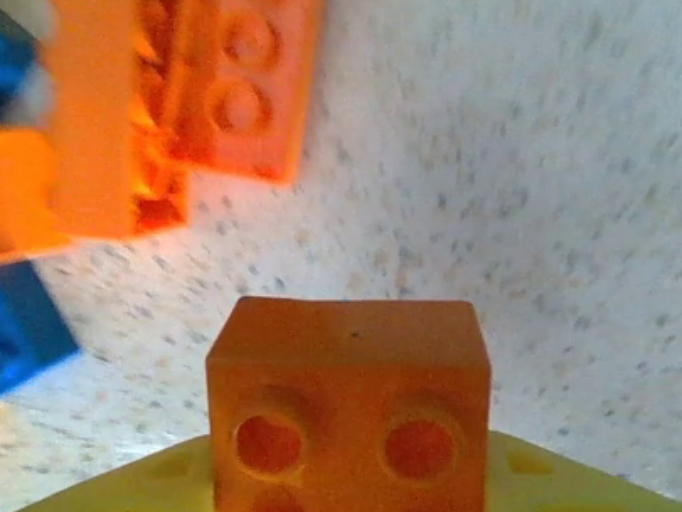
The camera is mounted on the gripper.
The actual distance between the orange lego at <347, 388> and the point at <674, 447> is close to 122 millimeters.
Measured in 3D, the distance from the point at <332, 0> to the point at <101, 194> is 71 millimeters.
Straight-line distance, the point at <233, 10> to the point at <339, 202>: 52 millimeters.
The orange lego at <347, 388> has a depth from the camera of 73 millimeters.
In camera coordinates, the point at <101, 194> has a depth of 141 millimeters.
